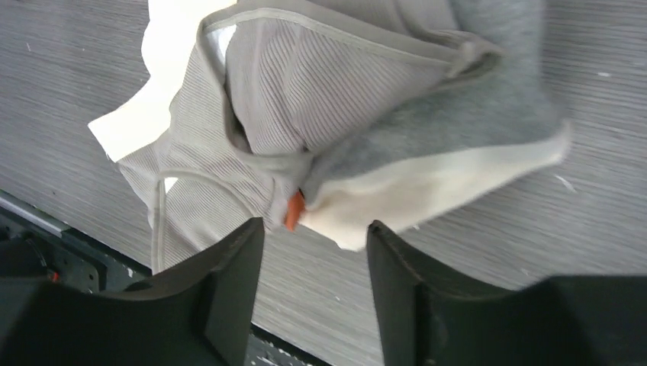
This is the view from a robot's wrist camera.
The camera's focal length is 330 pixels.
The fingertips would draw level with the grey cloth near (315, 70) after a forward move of 0.039 m.
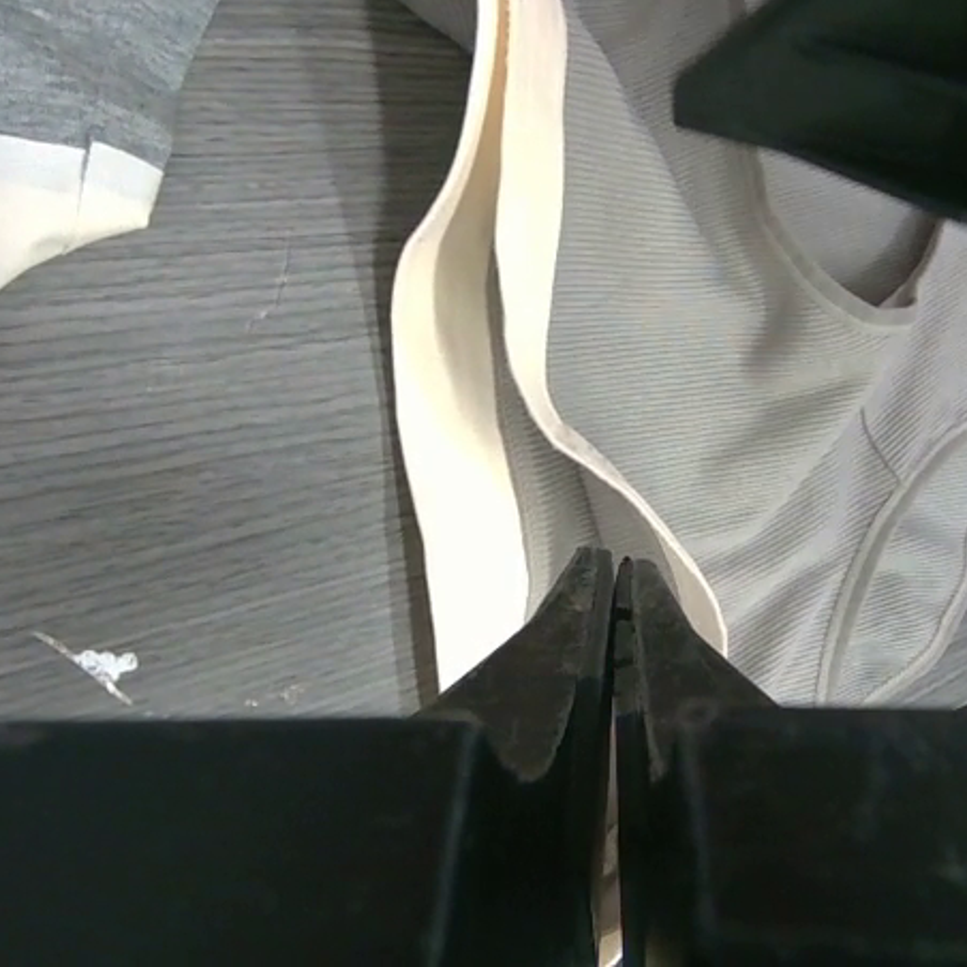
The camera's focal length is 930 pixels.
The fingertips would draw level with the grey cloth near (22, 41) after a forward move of 0.077 m.
